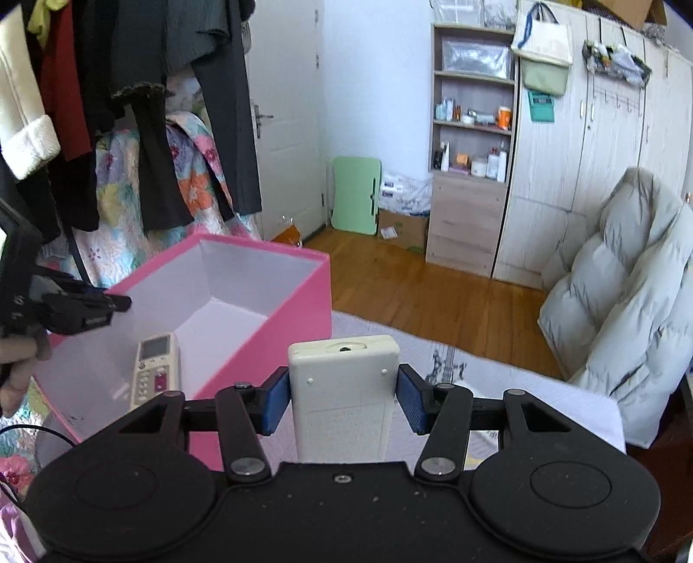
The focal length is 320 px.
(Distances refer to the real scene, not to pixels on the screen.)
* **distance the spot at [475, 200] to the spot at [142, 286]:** 1.82 m
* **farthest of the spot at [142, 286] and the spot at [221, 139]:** The spot at [221, 139]
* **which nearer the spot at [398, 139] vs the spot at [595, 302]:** The spot at [595, 302]
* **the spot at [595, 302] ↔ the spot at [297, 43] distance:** 2.15 m
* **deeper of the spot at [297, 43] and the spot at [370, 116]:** The spot at [370, 116]
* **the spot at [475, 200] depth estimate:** 1.73 m
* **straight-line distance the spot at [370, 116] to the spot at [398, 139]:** 0.27 m
